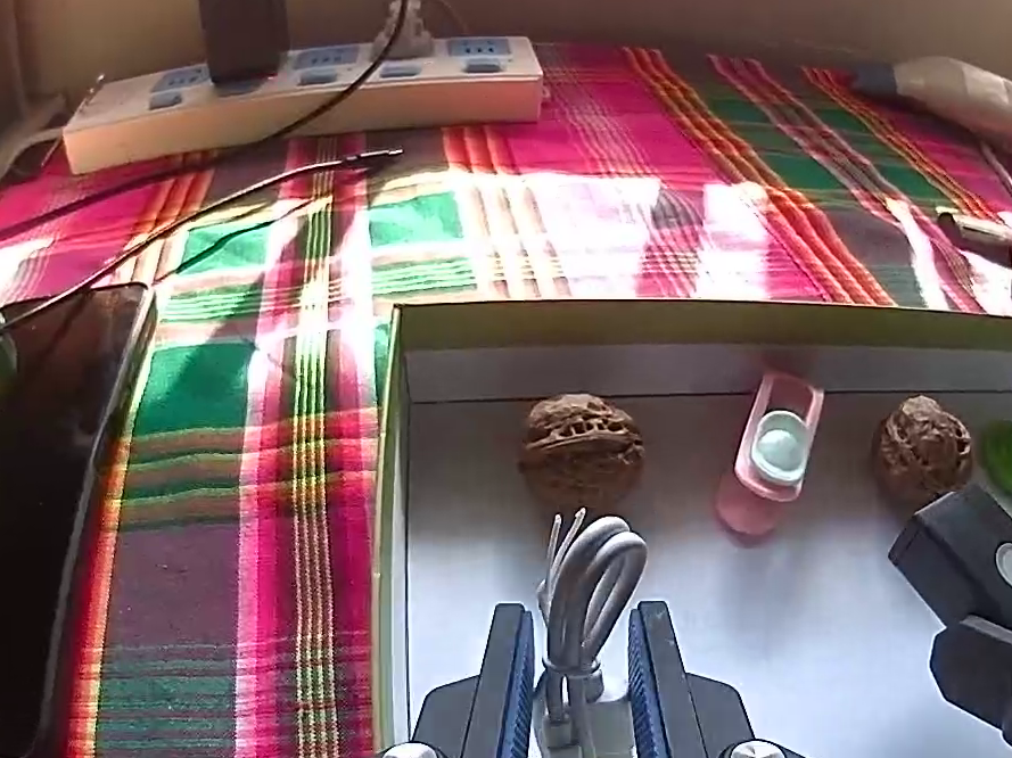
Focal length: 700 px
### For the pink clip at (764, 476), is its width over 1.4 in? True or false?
false

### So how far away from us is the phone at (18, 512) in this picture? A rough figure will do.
approximately 6 in

